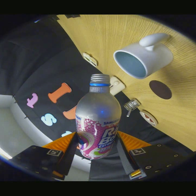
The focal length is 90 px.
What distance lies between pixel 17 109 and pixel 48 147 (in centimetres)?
175.5

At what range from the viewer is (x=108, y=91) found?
0.11 metres

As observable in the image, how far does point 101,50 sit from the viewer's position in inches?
13.99

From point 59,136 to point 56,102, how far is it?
53.8 cm

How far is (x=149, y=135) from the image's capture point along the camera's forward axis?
949 millimetres

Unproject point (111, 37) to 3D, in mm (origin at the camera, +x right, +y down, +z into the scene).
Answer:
(44, -217, 215)

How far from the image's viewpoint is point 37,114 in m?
0.94

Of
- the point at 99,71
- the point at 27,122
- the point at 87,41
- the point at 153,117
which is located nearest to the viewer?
the point at 87,41

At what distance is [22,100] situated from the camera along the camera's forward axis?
901 mm

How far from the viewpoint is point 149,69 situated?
8.1cm

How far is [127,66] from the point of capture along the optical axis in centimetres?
12.1

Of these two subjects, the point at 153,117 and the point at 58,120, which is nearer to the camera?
the point at 153,117

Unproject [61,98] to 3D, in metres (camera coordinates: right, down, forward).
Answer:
(-0.387, 0.006, 0.897)

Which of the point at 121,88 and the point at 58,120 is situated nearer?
the point at 121,88

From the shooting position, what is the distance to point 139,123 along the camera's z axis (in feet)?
3.16

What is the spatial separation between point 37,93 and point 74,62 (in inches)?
22.90

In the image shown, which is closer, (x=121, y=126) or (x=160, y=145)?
(x=160, y=145)

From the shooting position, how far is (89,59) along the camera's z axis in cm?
56.6

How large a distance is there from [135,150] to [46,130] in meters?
1.27

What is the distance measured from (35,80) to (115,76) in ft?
2.93

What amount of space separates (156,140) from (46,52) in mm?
1814

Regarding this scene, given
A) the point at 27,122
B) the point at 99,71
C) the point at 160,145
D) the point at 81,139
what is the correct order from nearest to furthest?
the point at 160,145, the point at 81,139, the point at 99,71, the point at 27,122

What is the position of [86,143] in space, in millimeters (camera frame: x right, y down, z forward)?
(-16, 75, 110)
